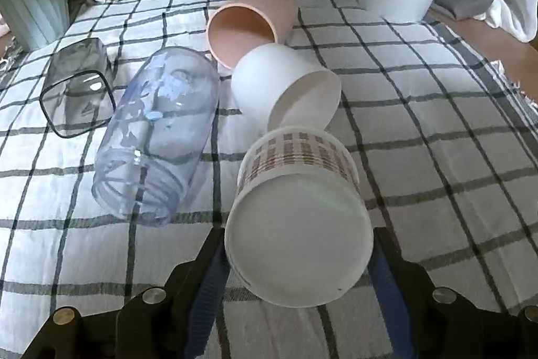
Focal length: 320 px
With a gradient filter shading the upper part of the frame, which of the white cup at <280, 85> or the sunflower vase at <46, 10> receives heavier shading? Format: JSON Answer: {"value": "the sunflower vase"}
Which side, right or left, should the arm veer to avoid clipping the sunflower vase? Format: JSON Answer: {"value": "right"}
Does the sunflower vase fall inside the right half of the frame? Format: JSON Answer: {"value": "no"}
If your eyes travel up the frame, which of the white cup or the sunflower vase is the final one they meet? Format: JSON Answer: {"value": "the sunflower vase"}
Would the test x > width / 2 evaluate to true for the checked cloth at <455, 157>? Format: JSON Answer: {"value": "yes"}
